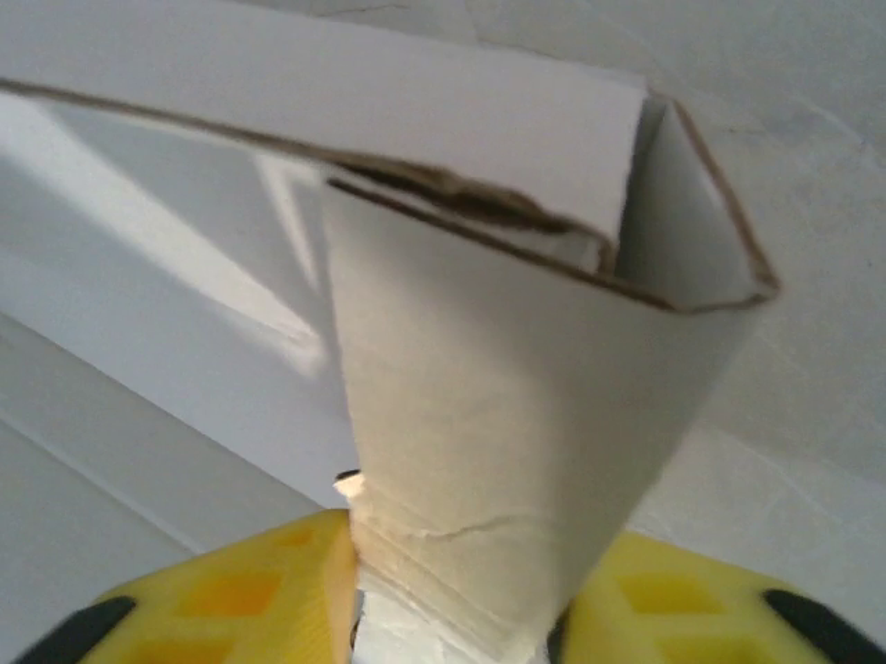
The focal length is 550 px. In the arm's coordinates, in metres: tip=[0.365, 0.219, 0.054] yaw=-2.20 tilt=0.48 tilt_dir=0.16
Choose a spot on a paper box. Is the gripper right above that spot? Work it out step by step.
Paper box: at (508, 464)
Going straight down, the gripper lands at: (445, 538)
Offset right in the picture ≈ 0.017 m
Offset up in the picture ≈ 0.025 m
Picture right, in the arm's axes = (cos(yaw), sin(yaw)) = (cos(-2.20), sin(-2.20)) = (-0.589, -0.808)
Picture up, in the arm's axes = (-sin(yaw), cos(yaw)) = (0.808, -0.589)
Move = offset right × picture right + offset up × picture up = 0.017 × (-0.589, -0.808) + 0.025 × (0.808, -0.589) = (0.010, -0.028) m
Goal = tip + move = (0.365, 0.219) + (0.010, -0.028) = (0.375, 0.191) m
Length of the move = √(0.010² + (-0.028)²) = 0.030 m
Lined up (within 0.02 m)? 0.030 ≥ 0.02, so no
